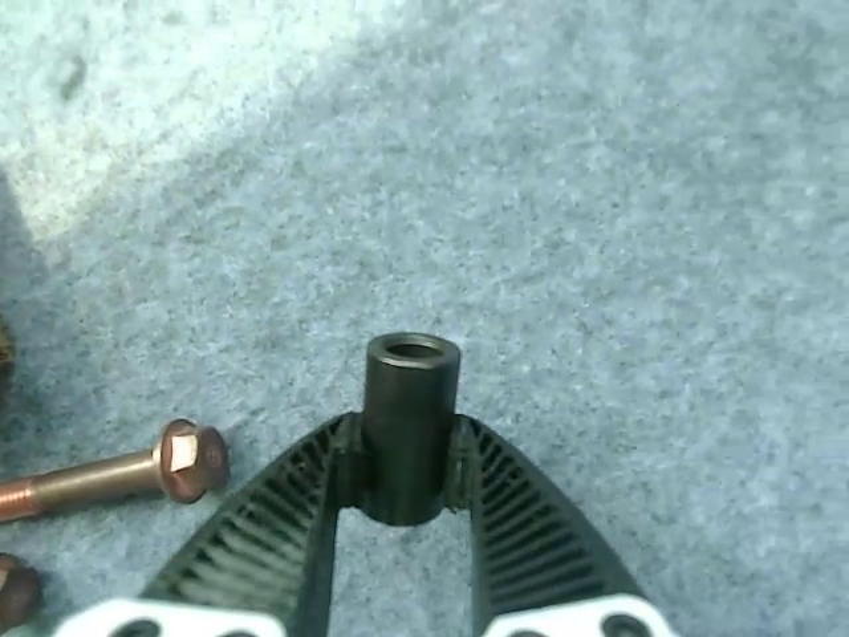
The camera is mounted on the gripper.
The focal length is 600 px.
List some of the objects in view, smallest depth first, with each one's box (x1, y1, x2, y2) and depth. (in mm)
1. copper hex bolt: [0, 419, 229, 522]; 140 mm
2. copper hex bolt: [0, 553, 41, 634]; 151 mm

